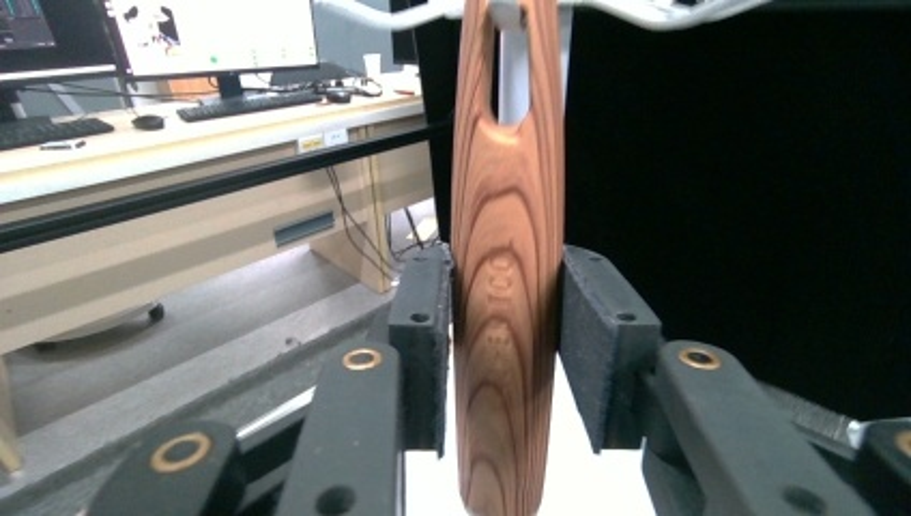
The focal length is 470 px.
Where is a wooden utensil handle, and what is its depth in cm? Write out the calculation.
Pixel: (508, 155)
Edge pixels: (454, 258), (559, 258)
Span in pixels = 559 − 454 = 105 px
Real span ≈ 2.2 cm
Distance = focal length × real span / span in pixels = 470 × 2.2 / 105 = 9.8 cm
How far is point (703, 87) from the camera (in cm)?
91.2
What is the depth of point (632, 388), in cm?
7.8
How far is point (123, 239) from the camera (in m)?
1.22
